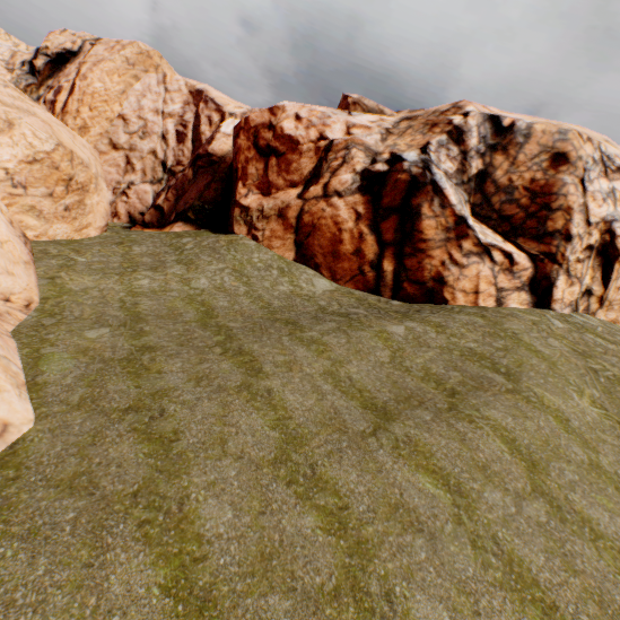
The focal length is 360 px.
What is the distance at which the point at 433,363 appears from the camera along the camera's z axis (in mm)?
14730

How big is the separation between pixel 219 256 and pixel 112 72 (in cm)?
5085

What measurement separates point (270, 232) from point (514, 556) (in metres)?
22.0

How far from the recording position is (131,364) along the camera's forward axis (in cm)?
1188

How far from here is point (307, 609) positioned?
611 cm

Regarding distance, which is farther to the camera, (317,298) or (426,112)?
(426,112)

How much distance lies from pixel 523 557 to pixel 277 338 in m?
9.96

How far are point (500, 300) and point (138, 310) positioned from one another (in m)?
20.1

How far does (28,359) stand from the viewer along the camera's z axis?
37.3ft

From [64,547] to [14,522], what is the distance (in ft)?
3.94

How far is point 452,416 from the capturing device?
11.7 m

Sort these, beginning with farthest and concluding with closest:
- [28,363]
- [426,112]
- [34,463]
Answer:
[426,112], [28,363], [34,463]

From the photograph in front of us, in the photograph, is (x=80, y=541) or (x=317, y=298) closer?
(x=80, y=541)

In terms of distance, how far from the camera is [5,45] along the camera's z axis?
206 ft

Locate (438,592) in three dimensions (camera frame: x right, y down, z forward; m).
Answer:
(2.36, 5.19, 6.88)

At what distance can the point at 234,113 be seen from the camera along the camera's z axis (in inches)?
1863

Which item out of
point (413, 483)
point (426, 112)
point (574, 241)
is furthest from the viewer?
point (426, 112)

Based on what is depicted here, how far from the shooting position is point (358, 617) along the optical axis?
20.3ft

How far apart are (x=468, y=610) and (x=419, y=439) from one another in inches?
161

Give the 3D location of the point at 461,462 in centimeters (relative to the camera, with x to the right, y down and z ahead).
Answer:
(405, 409, 996)

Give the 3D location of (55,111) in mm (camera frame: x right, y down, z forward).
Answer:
(-38947, -30465, 53350)

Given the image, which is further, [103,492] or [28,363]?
[28,363]

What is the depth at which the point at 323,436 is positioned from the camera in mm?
10060
